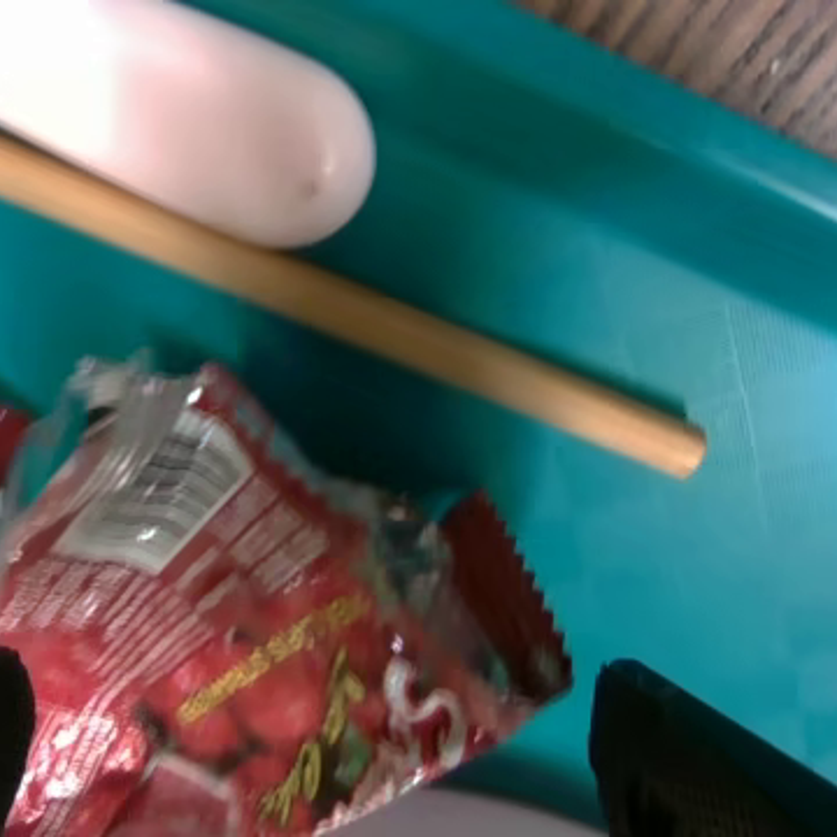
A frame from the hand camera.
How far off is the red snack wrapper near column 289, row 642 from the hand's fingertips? approximately 1.1 cm
